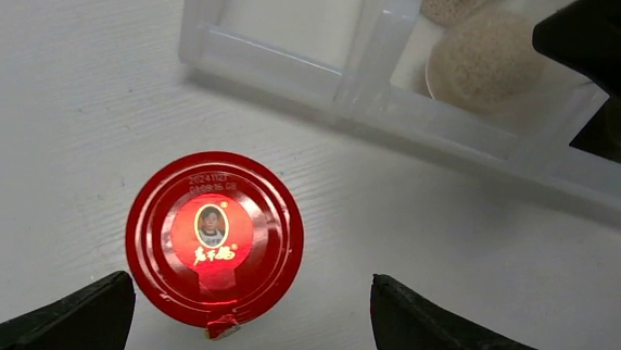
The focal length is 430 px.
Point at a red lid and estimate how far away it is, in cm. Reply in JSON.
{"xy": [214, 225], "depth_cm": 15.6}
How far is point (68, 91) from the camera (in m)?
0.296
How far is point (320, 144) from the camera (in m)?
0.306
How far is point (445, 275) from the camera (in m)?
0.301
